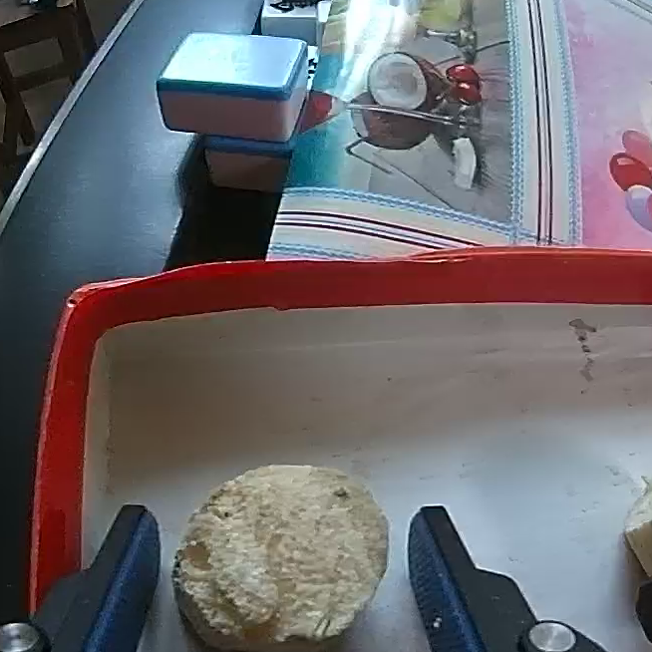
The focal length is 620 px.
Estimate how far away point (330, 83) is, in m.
0.183
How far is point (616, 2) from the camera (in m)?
0.200
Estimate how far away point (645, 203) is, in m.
0.177
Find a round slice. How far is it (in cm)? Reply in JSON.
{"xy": [281, 561], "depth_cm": 10.2}
